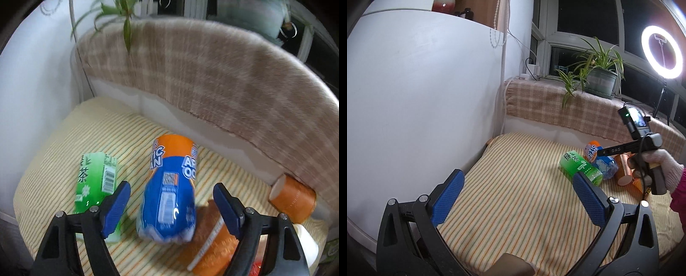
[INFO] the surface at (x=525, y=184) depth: 29.4 cm.
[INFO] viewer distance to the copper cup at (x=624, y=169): 26.4 cm.
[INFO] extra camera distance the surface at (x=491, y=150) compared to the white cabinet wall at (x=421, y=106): 20.5 cm.
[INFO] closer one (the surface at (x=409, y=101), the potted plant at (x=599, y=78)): The surface at (x=409, y=101).
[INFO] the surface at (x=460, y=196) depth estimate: 24.4 cm.
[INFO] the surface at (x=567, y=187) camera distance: 28.9 cm.
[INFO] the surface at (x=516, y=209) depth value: 23.3 cm.
